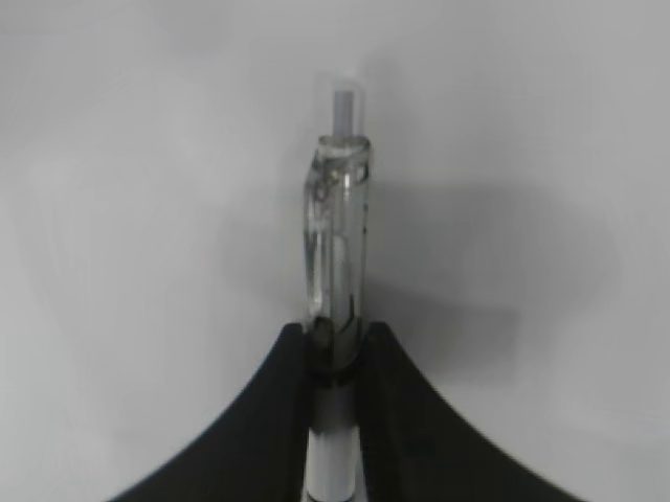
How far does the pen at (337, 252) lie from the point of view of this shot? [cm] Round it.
10 centimeters, roughly.
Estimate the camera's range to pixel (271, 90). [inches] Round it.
Estimated at 4 inches.
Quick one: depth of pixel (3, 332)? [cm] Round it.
Approximately 13 centimeters.
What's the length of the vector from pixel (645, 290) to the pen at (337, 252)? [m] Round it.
Close to 0.07 meters.
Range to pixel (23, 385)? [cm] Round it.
13 centimeters.
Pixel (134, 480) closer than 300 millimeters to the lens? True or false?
True
